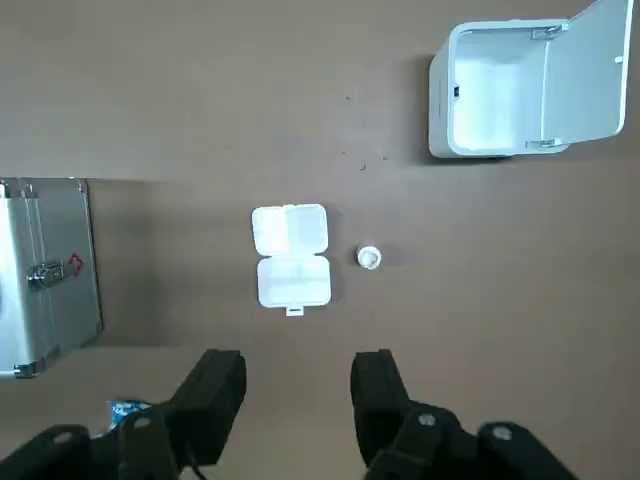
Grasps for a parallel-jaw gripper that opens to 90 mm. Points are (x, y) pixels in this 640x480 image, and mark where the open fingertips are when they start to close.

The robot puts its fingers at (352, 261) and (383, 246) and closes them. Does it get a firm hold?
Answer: Yes

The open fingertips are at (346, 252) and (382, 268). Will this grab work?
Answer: Yes

